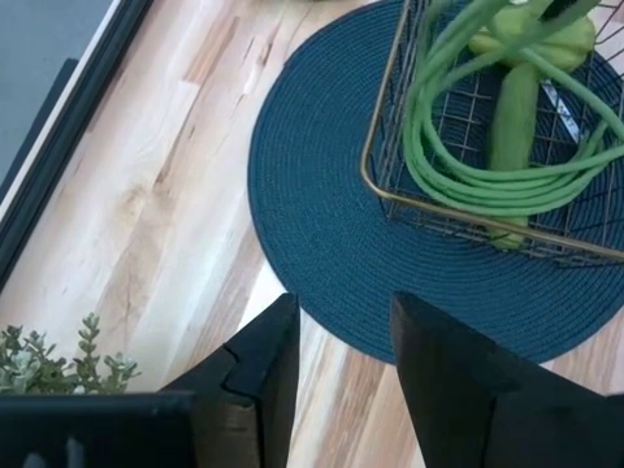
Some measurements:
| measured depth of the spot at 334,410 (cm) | 35.3 |
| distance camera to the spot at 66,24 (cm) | 149.0 |
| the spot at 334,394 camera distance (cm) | 35.6 |
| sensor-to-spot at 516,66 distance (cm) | 38.2 |
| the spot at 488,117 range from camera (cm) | 40.9 |
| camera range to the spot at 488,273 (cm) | 37.3 |
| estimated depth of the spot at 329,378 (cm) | 35.9 |
